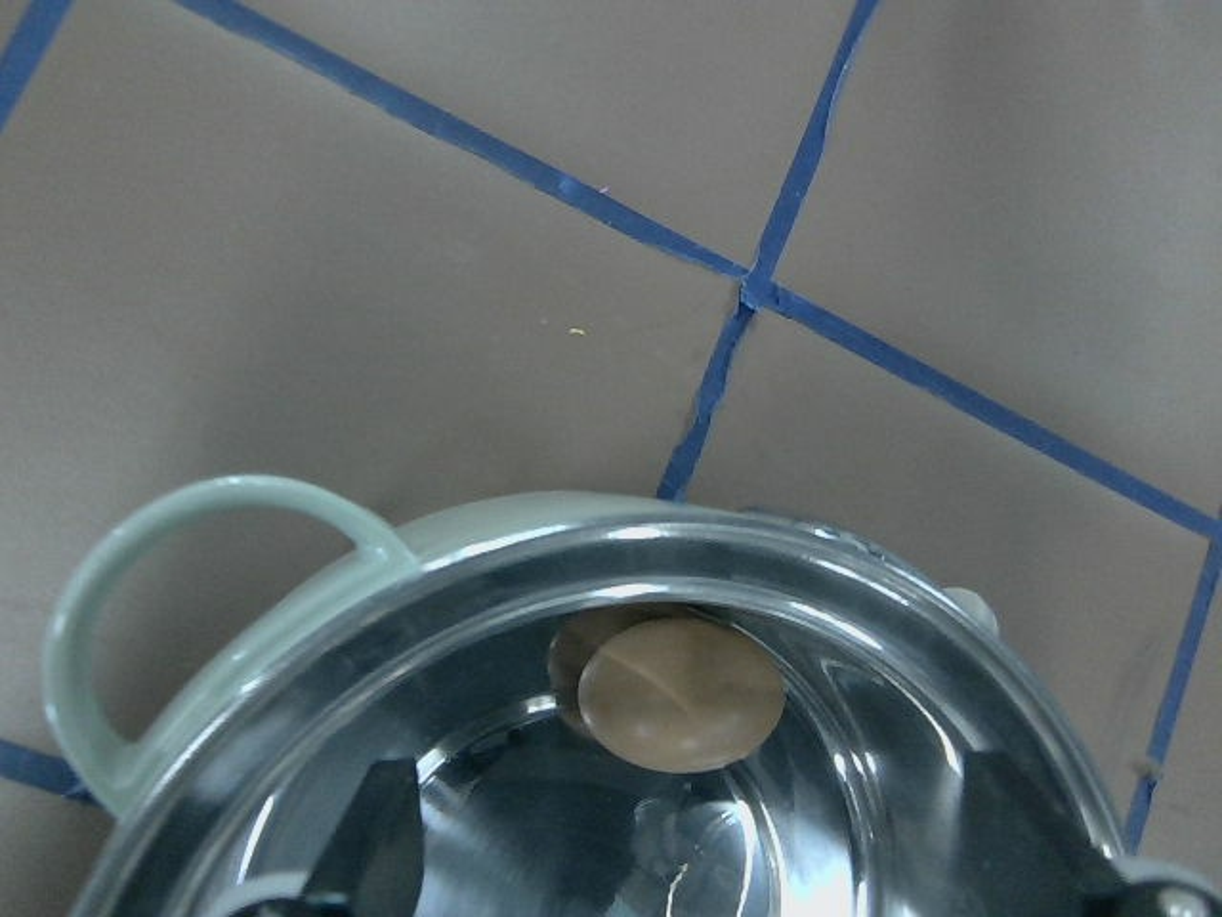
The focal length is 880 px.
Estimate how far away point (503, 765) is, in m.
0.289
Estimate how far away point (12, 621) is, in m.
0.290
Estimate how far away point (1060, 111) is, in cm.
39.9
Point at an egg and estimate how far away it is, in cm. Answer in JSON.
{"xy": [680, 696], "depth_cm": 25.1}
